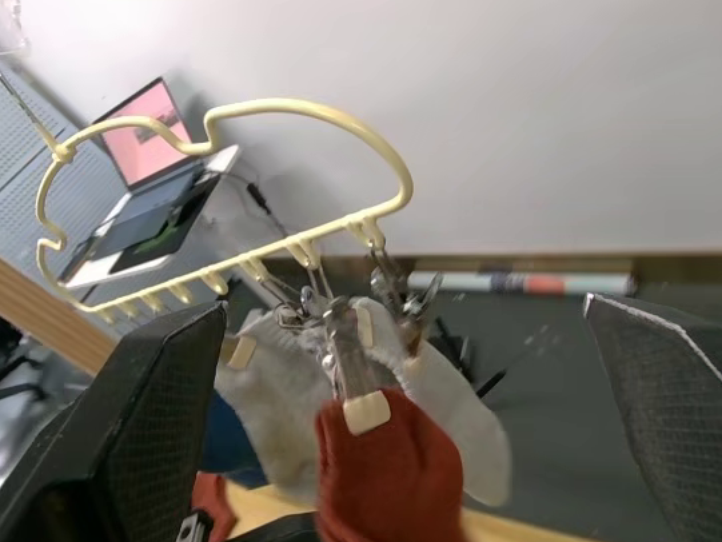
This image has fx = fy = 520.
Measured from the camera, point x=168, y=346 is 7.7cm away.
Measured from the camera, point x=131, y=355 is 7.4cm away.
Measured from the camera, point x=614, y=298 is 10.0cm away.
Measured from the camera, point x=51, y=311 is 54.6cm away.
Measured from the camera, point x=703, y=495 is 7.1cm away.
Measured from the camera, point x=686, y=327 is 7.6cm away.
